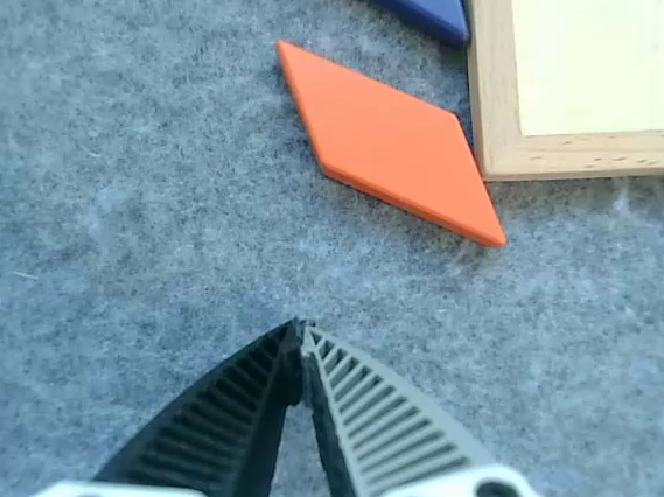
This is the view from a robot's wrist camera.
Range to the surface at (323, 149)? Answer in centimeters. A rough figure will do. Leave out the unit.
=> 12
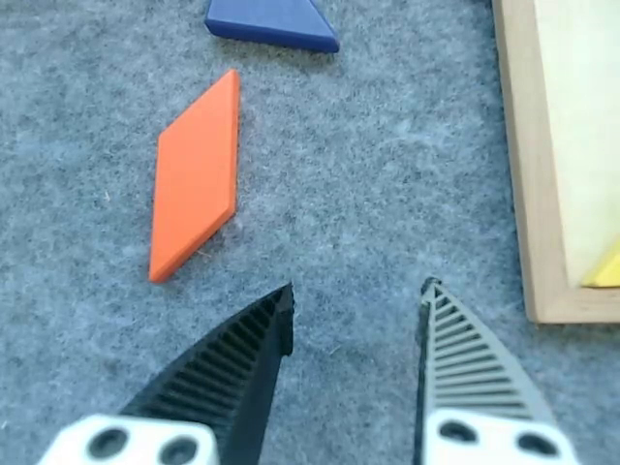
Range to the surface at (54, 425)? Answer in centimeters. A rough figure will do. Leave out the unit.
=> 14
